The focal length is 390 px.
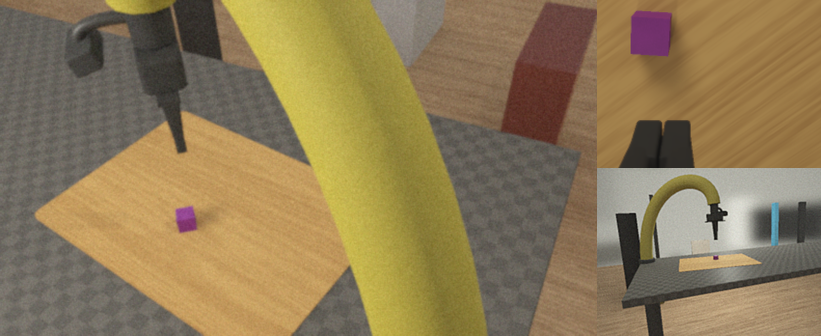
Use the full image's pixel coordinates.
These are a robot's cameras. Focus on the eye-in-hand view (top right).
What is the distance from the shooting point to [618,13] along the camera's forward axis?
23.4 cm

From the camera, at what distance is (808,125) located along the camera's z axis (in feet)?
0.872

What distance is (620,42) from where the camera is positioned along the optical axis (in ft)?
0.787

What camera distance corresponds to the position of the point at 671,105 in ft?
0.840

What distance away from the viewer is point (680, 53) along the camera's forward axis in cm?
24.4

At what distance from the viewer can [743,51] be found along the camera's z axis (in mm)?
246

